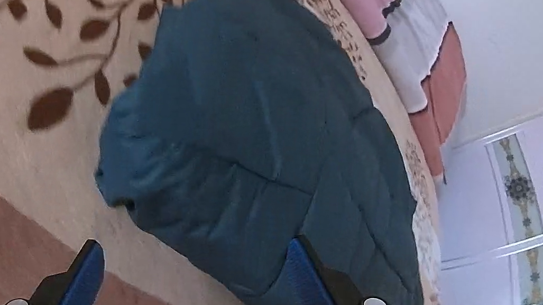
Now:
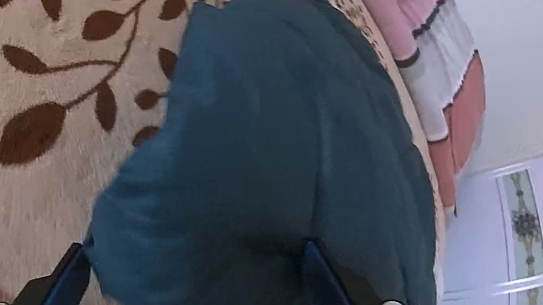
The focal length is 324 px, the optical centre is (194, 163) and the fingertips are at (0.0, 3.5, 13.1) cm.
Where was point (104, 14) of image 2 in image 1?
[94, 21]
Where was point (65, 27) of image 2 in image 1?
[66, 32]
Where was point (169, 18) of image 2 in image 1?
[145, 19]
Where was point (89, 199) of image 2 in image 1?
[95, 154]
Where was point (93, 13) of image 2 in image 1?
[86, 20]
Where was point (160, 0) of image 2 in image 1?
[136, 6]
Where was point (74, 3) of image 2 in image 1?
[71, 14]
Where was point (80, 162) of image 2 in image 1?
[86, 128]
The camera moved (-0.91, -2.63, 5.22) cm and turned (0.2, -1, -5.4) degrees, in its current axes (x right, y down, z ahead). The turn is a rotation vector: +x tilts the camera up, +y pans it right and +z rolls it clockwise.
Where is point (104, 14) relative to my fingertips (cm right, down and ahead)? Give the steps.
Same point in image 1: (94, 21)
Lens distortion: too large to triangulate
Estimated depth: about 16.0 cm
Right of the camera: about -5.0 cm
Down from the camera: about -8.2 cm
Offset = (right, down, depth) - fingertips = (-5.0, -8.2, 16.0) - (0.0, 3.5, 13.1) = (-5.0, -11.7, 2.9) cm
Between the fingers? no
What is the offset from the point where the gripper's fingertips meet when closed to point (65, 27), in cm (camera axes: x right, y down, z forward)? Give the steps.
Same point in image 1: (66, 32)
Lens distortion: too large to triangulate
Estimated depth: about 14.3 cm
Right of the camera: about -6.5 cm
Down from the camera: about -6.8 cm
Offset = (right, down, depth) - fingertips = (-6.5, -6.8, 14.3) - (0.0, 3.5, 13.1) = (-6.5, -10.3, 1.2) cm
Between the fingers? no
